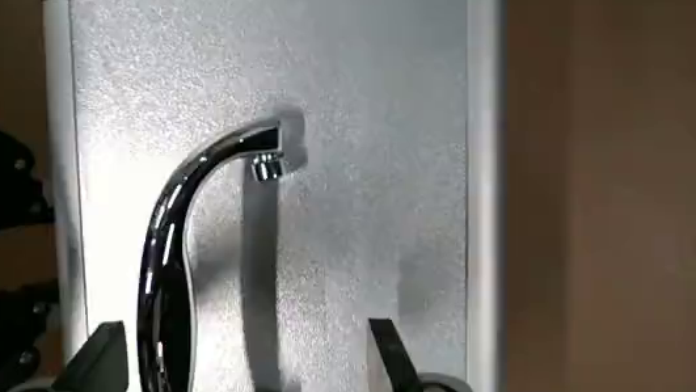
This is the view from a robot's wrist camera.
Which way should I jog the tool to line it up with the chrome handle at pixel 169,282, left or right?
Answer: Hmm, left.
